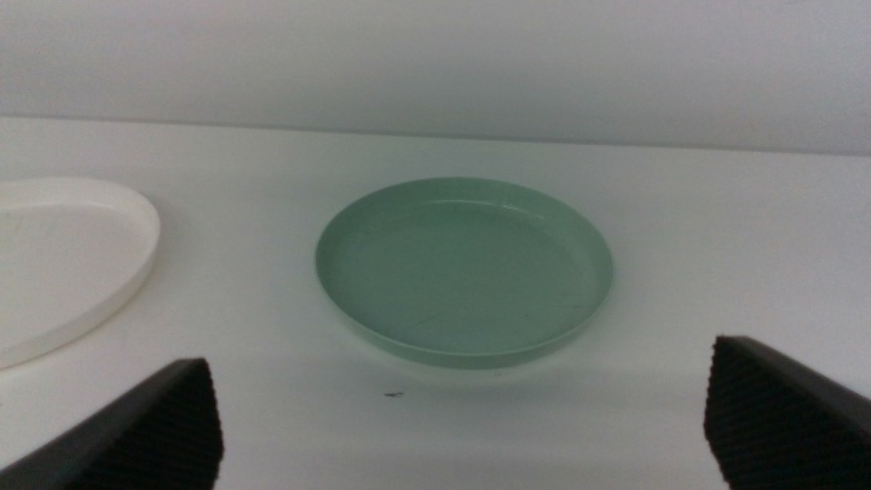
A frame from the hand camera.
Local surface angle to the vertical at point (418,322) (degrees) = 87
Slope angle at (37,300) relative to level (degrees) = 2
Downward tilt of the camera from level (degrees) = 35
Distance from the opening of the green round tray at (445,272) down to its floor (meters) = 0.015
